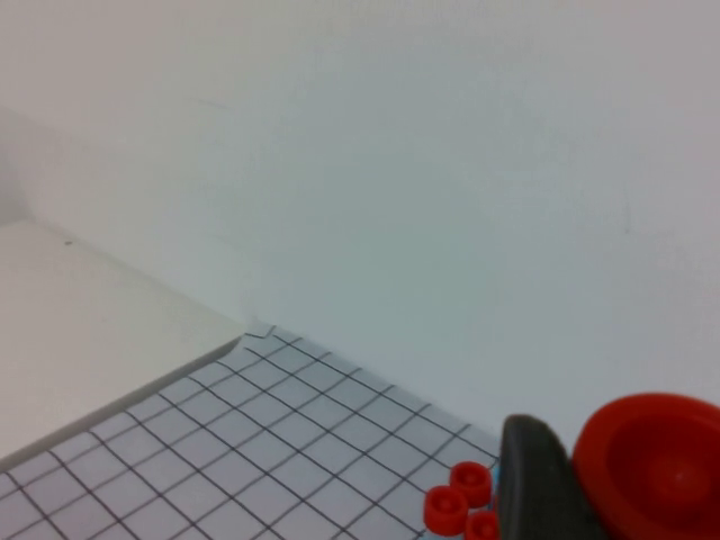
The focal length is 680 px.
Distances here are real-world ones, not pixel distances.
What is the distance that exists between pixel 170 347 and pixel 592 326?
0.497 metres

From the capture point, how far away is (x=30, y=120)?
3.399 feet

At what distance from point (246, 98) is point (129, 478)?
1.279 ft

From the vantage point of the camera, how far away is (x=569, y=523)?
78 mm

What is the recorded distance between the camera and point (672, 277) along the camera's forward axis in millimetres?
495

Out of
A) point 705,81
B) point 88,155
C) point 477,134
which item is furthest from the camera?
point 88,155

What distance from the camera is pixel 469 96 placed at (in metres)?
0.543

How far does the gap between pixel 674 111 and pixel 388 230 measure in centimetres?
27.4

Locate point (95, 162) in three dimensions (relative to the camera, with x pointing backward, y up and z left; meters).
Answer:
(-0.963, 0.165, 0.360)

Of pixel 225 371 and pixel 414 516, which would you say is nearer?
pixel 414 516

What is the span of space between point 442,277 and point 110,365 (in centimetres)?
41.2

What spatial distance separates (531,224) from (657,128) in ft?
0.399

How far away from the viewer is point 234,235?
0.812m

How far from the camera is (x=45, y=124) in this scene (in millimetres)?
1012

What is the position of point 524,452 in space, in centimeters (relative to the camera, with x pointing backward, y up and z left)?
(-9.6, -2.4, -2.4)

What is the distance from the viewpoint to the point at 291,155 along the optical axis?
69.9cm

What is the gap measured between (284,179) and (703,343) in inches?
16.69

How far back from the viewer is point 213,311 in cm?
90.7

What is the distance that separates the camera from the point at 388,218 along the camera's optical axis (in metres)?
0.646

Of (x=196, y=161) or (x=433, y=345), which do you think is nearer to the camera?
(x=433, y=345)

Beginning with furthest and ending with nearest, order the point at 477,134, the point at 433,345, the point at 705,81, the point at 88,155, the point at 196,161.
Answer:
the point at 88,155, the point at 196,161, the point at 433,345, the point at 477,134, the point at 705,81

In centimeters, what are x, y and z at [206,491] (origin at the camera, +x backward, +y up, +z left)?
(-58.8, -18.2, 12.5)

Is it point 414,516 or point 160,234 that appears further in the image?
point 160,234
